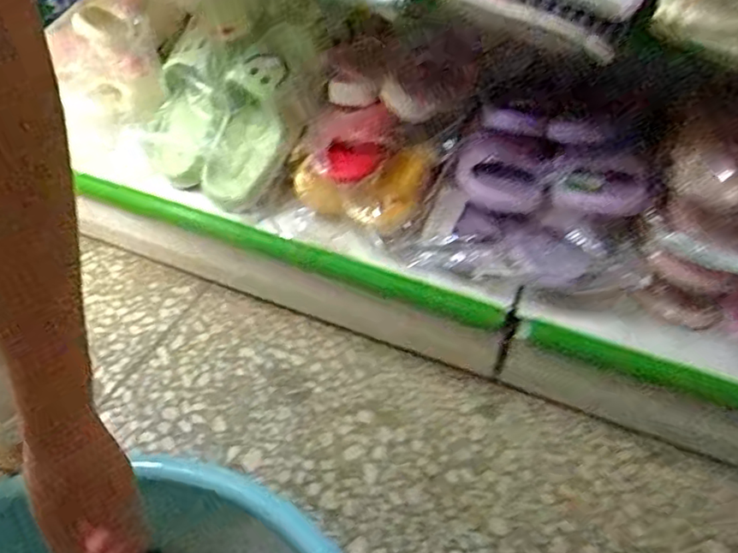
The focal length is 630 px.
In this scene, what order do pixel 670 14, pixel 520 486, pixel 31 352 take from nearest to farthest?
pixel 31 352 → pixel 670 14 → pixel 520 486

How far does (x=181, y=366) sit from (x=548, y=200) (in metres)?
0.517

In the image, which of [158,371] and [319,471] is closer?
[319,471]

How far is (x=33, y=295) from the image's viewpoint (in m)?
0.325

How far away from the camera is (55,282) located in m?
0.327

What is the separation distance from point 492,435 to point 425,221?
28.0cm

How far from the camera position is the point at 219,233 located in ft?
2.781

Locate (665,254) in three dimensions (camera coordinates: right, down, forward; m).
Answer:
(0.320, -0.024, 0.679)

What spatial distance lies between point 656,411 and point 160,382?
2.035 ft

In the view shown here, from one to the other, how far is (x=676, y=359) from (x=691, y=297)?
0.072 m

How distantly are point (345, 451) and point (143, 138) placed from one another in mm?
488

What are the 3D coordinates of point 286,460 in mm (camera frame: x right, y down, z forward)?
(-99, 222, 756)

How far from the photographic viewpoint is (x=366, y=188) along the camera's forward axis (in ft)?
2.441

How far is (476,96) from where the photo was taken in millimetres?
677

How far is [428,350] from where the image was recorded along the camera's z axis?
33.74 inches

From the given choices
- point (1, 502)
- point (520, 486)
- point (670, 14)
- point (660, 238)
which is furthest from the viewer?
point (520, 486)

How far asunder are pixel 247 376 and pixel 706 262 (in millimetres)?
568

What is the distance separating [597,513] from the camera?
0.729 metres

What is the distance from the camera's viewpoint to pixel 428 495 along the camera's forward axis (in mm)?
734

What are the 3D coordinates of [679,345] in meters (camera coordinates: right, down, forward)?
(0.353, 0.078, 0.715)

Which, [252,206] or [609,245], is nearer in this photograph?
[609,245]

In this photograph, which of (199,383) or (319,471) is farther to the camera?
(199,383)

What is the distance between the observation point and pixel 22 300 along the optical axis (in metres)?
0.323
